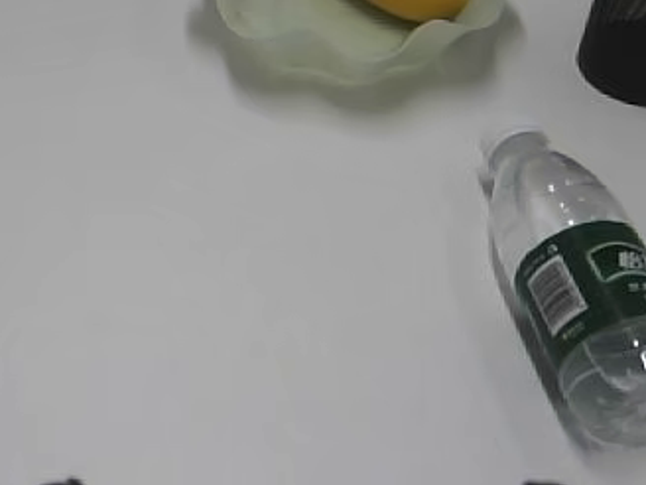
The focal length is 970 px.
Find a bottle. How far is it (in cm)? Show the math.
Location: (633, 361)
Edge pixels: (528, 317), (644, 247)
Span in pixels = sqrt((644 - 528)^2 + (317 - 247)^2) = 135 px
Actual span: about 5.7 cm
Depth = focal length * actual span / span in pixels = 970 * 5.7 / 135 = 41.0 cm
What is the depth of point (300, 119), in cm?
55.3
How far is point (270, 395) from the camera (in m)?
0.43
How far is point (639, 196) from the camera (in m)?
0.52
